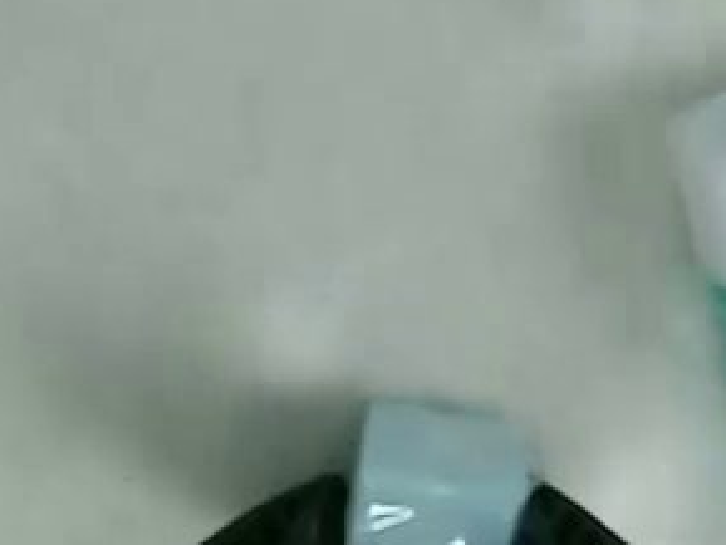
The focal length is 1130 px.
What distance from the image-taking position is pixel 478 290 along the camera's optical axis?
123 mm

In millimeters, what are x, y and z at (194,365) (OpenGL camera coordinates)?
(-19, -10, -127)

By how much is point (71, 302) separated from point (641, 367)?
6.3 centimetres

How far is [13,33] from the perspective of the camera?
0.12 metres

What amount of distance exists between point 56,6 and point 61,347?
3.6 cm

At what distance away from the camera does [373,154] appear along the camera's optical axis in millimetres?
120

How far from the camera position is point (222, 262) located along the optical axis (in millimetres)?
124

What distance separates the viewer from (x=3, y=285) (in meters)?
0.13

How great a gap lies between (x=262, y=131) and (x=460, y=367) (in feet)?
0.11

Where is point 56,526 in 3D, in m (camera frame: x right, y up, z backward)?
(-0.036, -0.030, -0.134)

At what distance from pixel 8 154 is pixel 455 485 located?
58mm

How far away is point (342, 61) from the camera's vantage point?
118 mm

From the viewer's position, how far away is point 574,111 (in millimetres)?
117

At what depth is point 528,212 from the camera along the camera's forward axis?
12.1 centimetres

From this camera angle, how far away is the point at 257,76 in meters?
0.12

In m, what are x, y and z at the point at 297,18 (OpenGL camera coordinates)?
(-0.006, 0.025, -0.117)

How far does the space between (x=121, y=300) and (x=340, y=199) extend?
0.087ft
